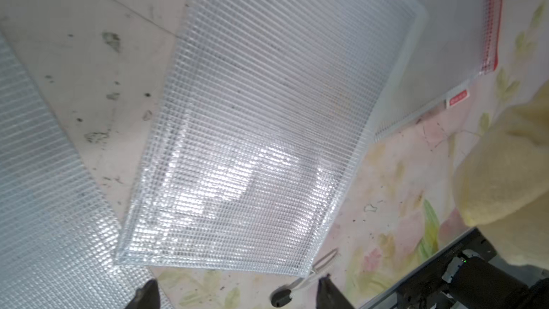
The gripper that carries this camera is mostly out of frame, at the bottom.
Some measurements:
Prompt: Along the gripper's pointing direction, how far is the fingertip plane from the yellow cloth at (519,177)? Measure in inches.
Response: Roughly 1.4 in.

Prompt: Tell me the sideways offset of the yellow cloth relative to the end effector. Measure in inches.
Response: Right: 5.3 in.

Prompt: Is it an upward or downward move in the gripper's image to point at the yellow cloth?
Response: Up.

